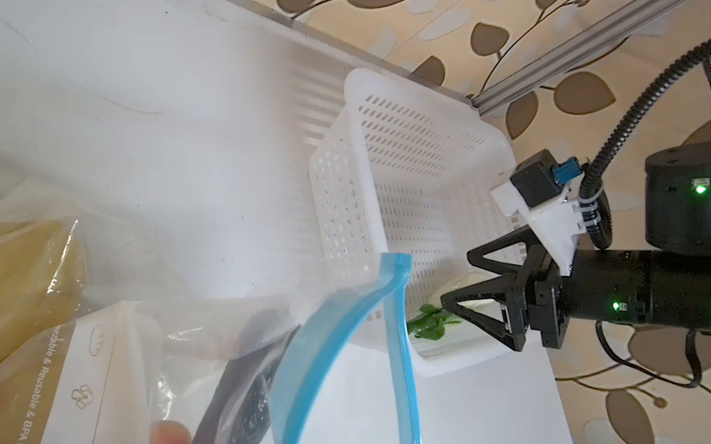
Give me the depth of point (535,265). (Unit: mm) I'd estimate 372 millimeters.
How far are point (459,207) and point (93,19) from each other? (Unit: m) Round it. It comes to 0.51 meters.
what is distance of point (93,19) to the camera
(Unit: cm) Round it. Roughly 32 centimeters from the viewpoint.
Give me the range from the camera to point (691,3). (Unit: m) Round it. It's about 0.77 meters away.
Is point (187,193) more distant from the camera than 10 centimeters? Yes
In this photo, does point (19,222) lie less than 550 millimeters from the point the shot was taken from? Yes
